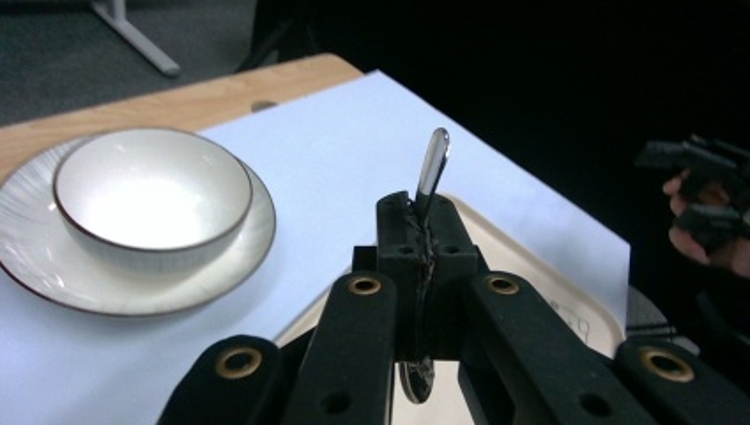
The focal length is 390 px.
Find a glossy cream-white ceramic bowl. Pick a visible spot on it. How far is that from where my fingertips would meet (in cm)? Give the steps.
Where the fingertips would meet: pixel (407, 238), depth ≈ 11.4 cm
Glossy cream-white ceramic bowl: pixel (153, 188), depth ≈ 28.3 cm
Ahead = object depth - fingertip depth = 28.3 - 11.4 = 16.9 cm
Right of the fingertips ≈ -17.4 cm
Down from the fingertips ≈ -2.6 cm
Distance = sqrt(ahead^2 + right^2 + down^2) = sqrt(16.9^2 + (-17.4)^2 + (-2.6)^2) = 24.4 cm
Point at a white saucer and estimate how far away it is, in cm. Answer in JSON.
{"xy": [45, 261], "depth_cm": 24.6}
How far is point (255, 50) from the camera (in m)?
1.515
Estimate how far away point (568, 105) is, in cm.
102.0
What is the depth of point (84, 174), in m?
0.244
